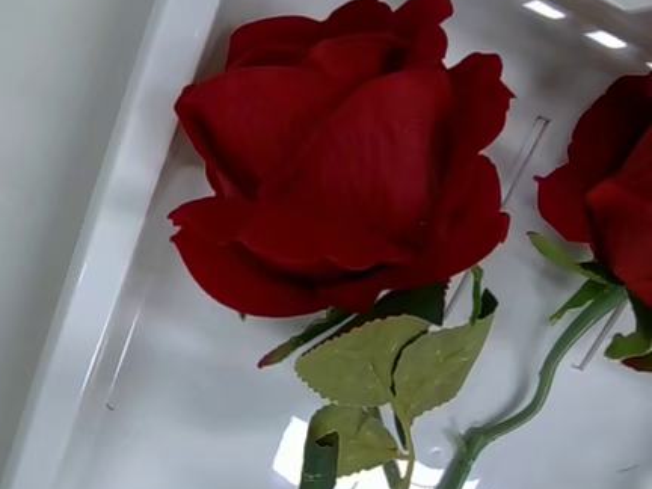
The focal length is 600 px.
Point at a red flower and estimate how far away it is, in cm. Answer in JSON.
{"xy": [350, 156], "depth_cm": 11.7}
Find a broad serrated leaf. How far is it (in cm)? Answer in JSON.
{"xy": [364, 364], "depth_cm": 14.9}
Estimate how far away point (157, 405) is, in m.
0.214
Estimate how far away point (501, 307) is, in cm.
21.3
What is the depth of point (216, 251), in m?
0.139
